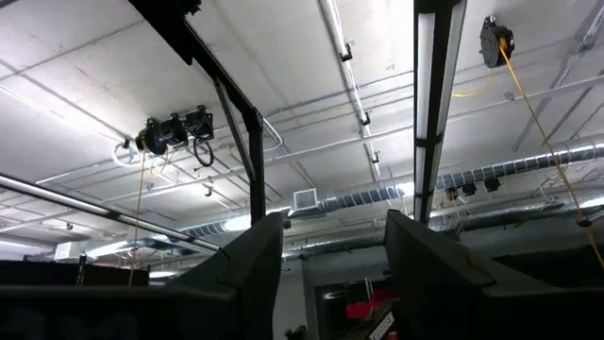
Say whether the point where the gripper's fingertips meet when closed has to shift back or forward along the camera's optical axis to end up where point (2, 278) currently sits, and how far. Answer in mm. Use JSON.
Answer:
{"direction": "forward", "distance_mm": 1576}

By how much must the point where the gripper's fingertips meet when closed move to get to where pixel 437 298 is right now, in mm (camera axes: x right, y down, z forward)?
(21, 12, -37)

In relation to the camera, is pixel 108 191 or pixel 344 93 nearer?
pixel 344 93

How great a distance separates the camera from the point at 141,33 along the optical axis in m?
2.145

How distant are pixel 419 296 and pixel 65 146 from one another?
402.9cm

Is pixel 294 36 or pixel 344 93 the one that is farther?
pixel 344 93

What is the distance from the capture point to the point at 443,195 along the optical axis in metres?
4.899

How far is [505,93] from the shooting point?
10.187 feet

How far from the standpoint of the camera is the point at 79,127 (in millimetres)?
2967

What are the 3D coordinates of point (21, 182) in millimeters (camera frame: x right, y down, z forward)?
(-2082, 81, 2234)

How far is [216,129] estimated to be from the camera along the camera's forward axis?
321.4 centimetres

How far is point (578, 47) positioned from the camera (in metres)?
2.666

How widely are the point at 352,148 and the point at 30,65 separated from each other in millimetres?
3076

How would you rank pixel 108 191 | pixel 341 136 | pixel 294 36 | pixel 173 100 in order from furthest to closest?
pixel 108 191 → pixel 341 136 → pixel 173 100 → pixel 294 36

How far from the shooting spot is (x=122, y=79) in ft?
8.196

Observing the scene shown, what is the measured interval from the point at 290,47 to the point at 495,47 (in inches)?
60.72

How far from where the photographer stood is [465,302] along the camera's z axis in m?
0.062

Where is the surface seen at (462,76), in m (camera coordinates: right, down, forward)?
(1.494, -0.896, 2.843)

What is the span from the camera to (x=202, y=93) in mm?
2731

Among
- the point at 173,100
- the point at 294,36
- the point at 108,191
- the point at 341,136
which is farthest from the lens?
the point at 108,191

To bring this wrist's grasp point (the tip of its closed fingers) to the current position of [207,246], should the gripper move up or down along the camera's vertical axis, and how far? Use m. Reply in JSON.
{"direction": "down", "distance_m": 1.226}

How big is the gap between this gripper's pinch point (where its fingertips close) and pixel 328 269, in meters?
5.966

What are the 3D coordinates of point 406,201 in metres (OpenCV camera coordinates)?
(1.675, 0.486, 4.969)

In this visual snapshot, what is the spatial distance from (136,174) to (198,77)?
6.279ft

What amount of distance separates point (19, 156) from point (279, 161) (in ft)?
9.217

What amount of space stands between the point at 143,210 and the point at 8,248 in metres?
2.950
